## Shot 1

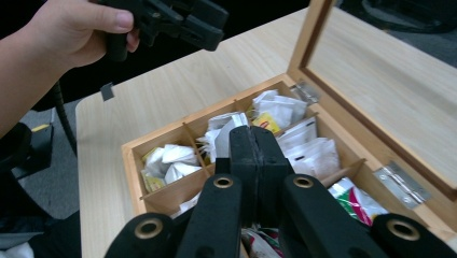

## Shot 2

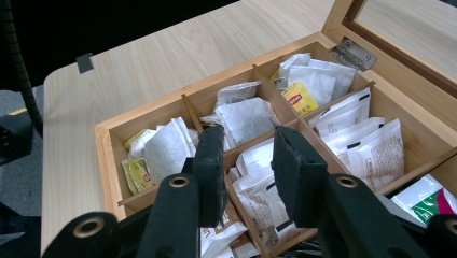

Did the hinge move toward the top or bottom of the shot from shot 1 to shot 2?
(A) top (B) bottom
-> (A)
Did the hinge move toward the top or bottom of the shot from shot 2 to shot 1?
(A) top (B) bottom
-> (B)
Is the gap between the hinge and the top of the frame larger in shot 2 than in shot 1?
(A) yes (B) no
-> (B)
